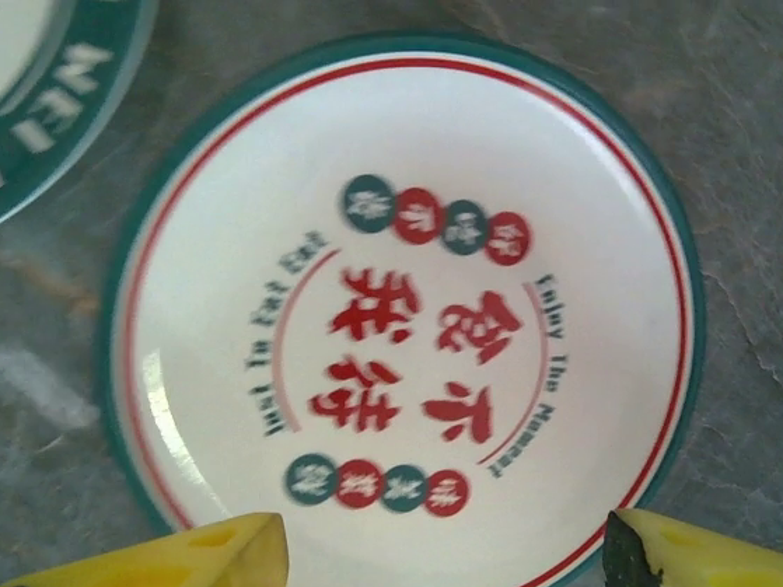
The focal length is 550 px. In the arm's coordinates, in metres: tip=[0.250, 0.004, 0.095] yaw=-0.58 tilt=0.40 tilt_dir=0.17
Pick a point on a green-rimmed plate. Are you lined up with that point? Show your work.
Green-rimmed plate: pixel (48, 84)
Where the gripper would land: (363, 404)
Gap right in the image: about -0.073 m
Gap up in the image: about 0.088 m
Image right, in the arm's axes = (cos(yaw), sin(yaw)) = (cos(-0.58), sin(-0.58)) = (0.836, -0.548)
Image up, in the arm's axes = (-sin(yaw), cos(yaw)) = (0.548, 0.836)
Move = gap right * image right + gap up * image up = -0.073 * (0.836, -0.548) + 0.088 * (0.548, 0.836) = (-0.013, 0.114) m
Goal = tip + move = (0.250, 0.004) + (-0.013, 0.114) = (0.237, 0.118) m
Distance to move = sqrt((-0.013)^2 + 0.114^2) = 0.115 m
Lined up (within 0.02 m)? 0.115 >= 0.02, so no
